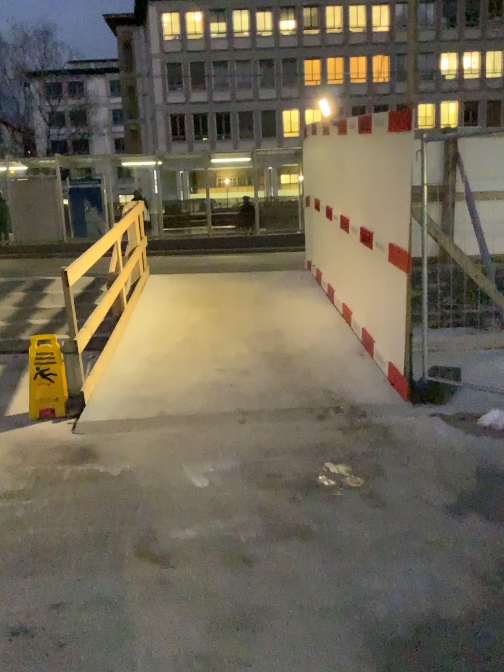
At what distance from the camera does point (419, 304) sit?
480 cm

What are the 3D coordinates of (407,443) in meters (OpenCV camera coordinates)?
(0.97, 0.67, 3.96)

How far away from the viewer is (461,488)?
331 cm

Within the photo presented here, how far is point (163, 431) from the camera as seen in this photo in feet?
14.2

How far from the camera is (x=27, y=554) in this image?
2.85m

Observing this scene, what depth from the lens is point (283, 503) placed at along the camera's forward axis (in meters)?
3.26

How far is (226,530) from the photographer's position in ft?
9.86

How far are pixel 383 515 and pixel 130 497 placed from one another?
132 centimetres

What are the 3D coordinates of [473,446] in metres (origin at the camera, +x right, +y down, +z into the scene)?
(1.35, 0.67, 3.86)

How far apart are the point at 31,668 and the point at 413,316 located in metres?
3.56

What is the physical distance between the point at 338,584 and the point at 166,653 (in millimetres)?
731

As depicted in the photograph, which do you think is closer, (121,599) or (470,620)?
(470,620)

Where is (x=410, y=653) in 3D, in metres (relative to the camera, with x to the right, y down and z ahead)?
(0.53, 1.07, 2.13)

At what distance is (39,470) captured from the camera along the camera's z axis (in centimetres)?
379

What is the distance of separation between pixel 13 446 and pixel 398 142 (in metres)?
3.41

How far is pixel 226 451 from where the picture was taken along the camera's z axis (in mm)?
3948

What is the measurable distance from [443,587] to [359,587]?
328mm

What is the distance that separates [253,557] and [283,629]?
1.65 feet

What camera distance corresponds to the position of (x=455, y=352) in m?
4.91
